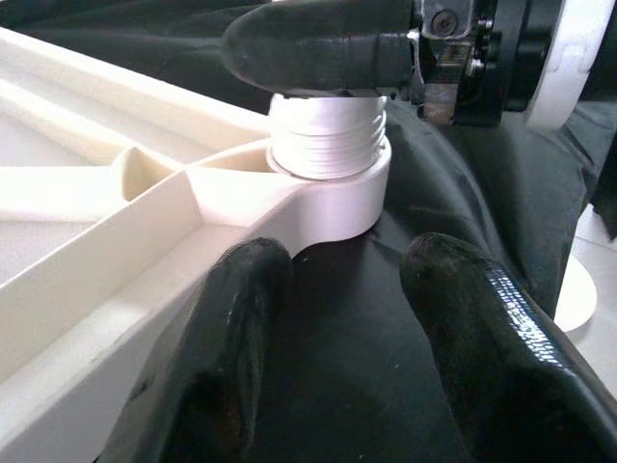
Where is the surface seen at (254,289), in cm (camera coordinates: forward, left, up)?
(7.1, 1.0, -1.0)

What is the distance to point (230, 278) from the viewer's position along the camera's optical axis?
71 millimetres

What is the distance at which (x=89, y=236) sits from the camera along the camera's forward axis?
101 millimetres

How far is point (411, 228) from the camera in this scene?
0.161 meters

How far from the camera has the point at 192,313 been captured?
0.066m

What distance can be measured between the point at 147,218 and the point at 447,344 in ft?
0.288

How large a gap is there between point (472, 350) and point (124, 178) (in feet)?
0.370

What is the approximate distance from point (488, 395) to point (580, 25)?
0.262 feet

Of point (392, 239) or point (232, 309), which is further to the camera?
point (392, 239)

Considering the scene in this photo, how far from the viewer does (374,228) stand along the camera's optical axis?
0.538ft

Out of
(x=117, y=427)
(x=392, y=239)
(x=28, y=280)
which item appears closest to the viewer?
(x=117, y=427)

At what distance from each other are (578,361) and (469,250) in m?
0.028

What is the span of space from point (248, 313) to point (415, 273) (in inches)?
1.75

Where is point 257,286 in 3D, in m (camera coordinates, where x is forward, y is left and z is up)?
(0.073, 0.009, -0.010)

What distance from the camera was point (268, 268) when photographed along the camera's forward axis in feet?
0.269

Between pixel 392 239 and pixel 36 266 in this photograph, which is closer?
pixel 36 266

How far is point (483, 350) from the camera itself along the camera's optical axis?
6.4cm

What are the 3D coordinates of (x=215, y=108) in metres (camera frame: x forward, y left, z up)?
(0.168, 0.040, 0.053)

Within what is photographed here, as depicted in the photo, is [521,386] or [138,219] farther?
[138,219]

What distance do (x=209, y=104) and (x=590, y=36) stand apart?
0.442 feet

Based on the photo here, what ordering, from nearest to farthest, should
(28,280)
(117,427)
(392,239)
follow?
(117,427)
(28,280)
(392,239)

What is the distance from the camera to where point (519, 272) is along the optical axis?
0.146 meters

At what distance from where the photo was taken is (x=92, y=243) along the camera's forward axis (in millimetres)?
102
